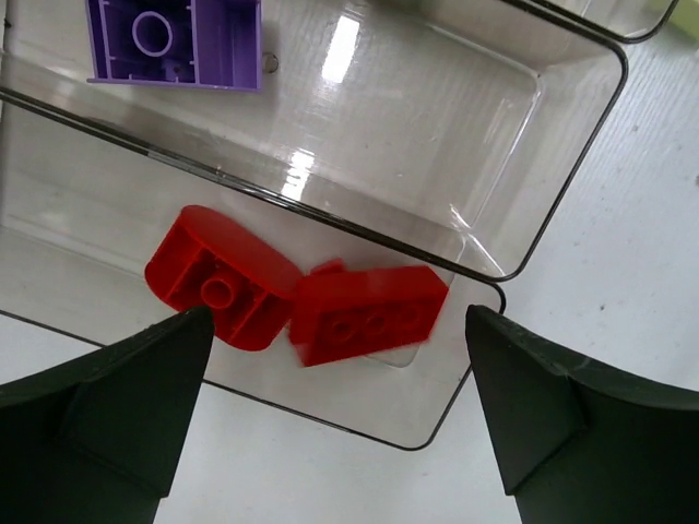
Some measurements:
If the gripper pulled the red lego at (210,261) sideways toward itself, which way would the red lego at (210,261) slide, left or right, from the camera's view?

right

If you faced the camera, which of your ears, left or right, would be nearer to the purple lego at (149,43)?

right

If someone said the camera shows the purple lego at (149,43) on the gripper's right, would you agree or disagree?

disagree

